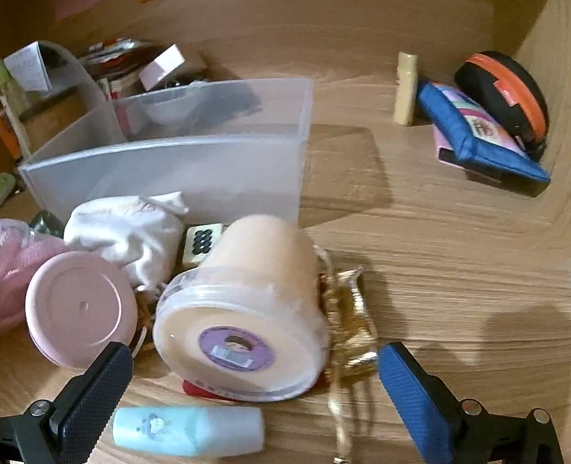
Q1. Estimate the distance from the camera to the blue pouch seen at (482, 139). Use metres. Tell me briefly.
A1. Approximately 0.22 metres.

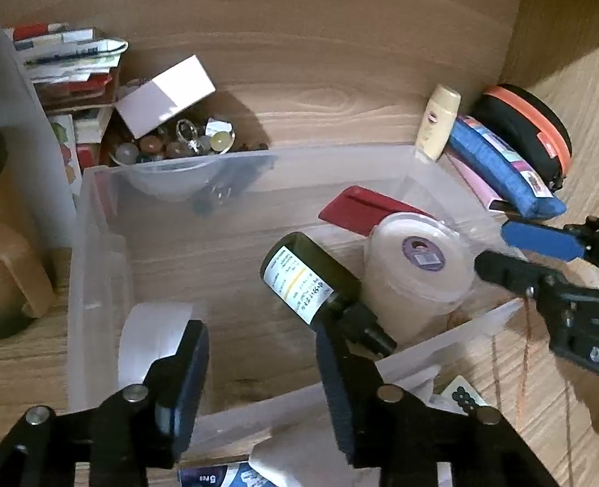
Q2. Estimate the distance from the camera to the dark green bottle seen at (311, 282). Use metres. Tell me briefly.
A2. Approximately 0.19 metres.

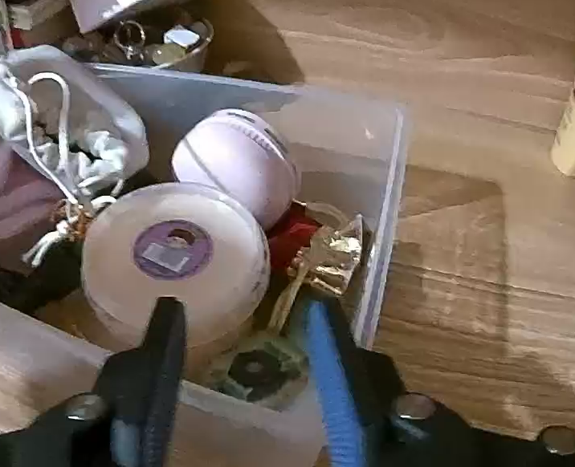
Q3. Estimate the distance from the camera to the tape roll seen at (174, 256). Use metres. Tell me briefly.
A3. Approximately 0.17 metres.

